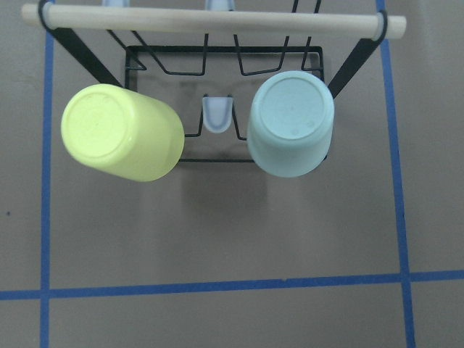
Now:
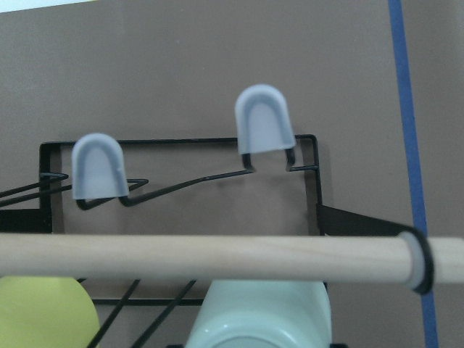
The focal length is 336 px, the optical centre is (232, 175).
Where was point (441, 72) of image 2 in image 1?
[407, 10]
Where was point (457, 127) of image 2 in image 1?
[417, 48]
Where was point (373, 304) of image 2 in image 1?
[358, 165]
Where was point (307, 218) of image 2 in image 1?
hidden
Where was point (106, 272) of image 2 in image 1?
[235, 24]
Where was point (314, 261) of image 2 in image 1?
[333, 20]
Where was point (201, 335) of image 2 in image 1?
[270, 82]
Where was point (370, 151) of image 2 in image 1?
hidden
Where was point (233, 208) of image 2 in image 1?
hidden
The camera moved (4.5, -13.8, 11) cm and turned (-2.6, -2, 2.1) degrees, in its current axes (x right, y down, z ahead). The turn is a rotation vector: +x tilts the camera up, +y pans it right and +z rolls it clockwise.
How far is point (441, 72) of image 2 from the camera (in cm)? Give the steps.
In image 1: (407, 10)
Lens distortion: small
Corrected for the turn = (407, 10) rotated by (2.6, 2, -2.1) degrees = (420, -20)
Parallax in y = -20 − 72 = -92 px
Pixels from centre = -20 − 175 = -195 px
Depth = (focal length × move down − pixels from centre × move ahead) ÷ parallax = (336 × (-13.8) − (-195) × 11) ÷ (-92) = (-4636.8 − (-2145)) ÷ (-92) = -2491.8 ÷ (-92) = 27.1 cm
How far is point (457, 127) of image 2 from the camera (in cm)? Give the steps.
In image 1: (417, 48)
Lens distortion: small
Corrected for the turn = (417, 48) rotated by (2.6, 2, -2.1) degrees = (431, 20)
Parallax in y = 20 − 127 = -107 px
Pixels from centre = 20 − 175 = -155 px
Depth = (focal length × move down − pixels from centre × move ahead) ÷ parallax = (336 × (-13.8) − (-155) × 11) ÷ (-107) = (-4636.8 − (-1705)) ÷ (-107) = -2931.8 ÷ (-107) = 27.4 cm
